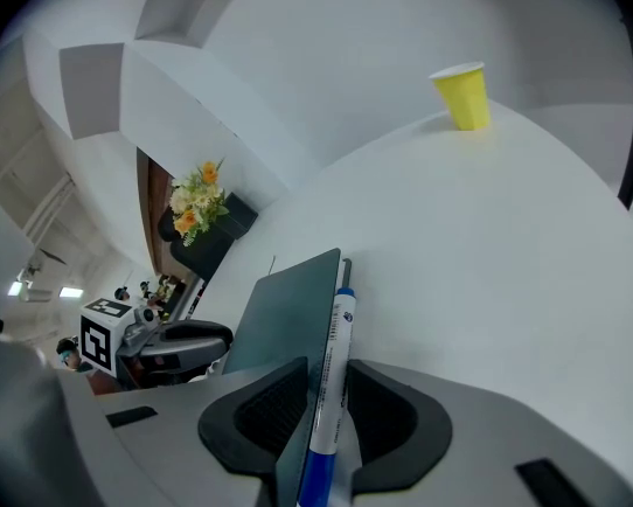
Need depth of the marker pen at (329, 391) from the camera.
0.09 m
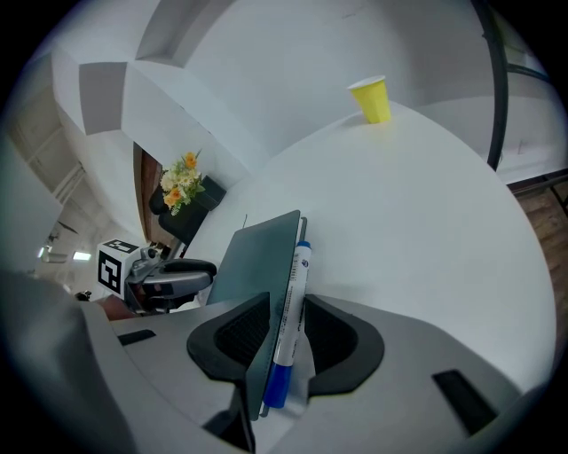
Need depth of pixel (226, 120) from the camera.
0.45 m
